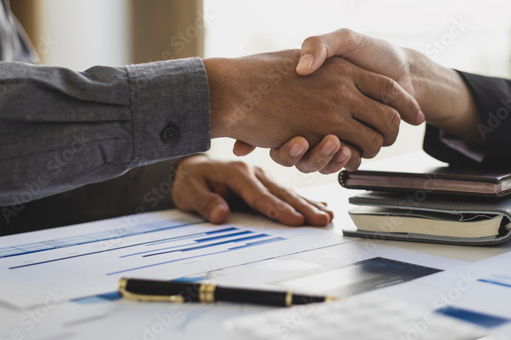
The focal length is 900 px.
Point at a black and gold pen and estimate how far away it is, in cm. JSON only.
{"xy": [209, 293], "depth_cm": 53.9}
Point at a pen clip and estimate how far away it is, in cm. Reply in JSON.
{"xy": [145, 296], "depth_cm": 54.3}
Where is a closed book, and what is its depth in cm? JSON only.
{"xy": [450, 215], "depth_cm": 67.0}
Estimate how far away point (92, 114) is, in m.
0.642
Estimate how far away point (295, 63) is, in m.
0.773
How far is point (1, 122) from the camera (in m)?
0.618
